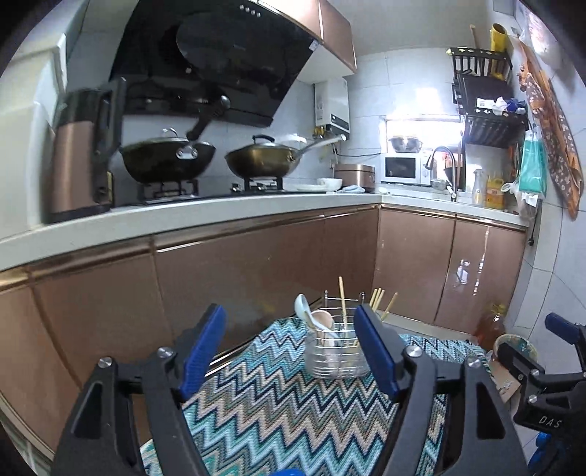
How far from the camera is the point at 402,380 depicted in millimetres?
67

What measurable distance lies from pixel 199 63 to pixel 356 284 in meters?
1.255

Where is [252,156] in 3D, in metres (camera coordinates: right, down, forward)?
(-0.139, -0.331, 0.774)

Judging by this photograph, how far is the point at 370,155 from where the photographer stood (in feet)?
5.510

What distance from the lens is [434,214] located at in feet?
3.293

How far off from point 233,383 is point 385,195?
1170mm

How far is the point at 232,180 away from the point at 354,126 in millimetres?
1255

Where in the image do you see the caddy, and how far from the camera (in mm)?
(335, 350), 374 mm

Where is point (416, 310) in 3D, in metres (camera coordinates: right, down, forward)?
(0.762, 0.387, 1.163)

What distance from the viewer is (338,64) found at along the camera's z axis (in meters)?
1.026

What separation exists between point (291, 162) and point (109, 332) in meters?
0.806

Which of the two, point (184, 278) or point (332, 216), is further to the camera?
point (332, 216)

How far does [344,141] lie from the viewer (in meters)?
1.778

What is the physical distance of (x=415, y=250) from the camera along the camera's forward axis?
3.663 feet

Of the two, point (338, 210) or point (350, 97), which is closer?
point (338, 210)

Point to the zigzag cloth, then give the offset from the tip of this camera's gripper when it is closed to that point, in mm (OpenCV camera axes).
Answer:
(264,399), offset (-48, 250, 215)

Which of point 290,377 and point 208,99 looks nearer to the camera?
point 290,377

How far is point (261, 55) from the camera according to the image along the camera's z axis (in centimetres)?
70.9

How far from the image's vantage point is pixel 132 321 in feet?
1.075
